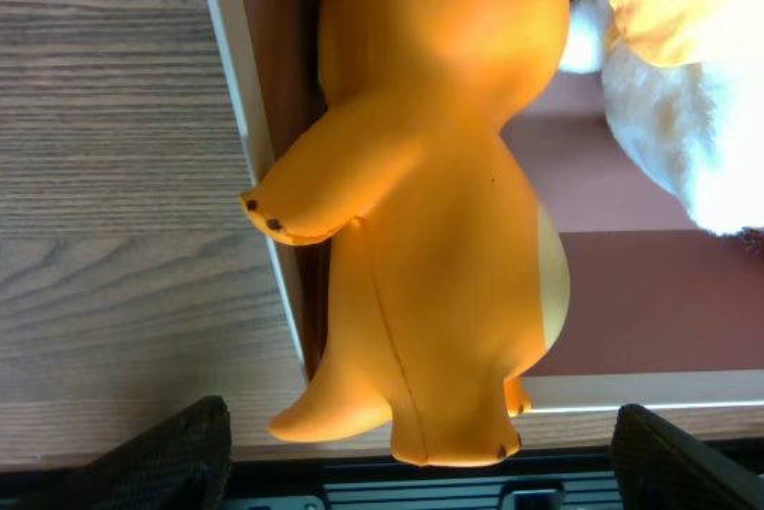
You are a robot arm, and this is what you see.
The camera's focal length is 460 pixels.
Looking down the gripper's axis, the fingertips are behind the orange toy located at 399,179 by 2.1 centimetres.
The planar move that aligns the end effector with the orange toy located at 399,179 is 0.4 centimetres to the left and 4.5 centimetres up.
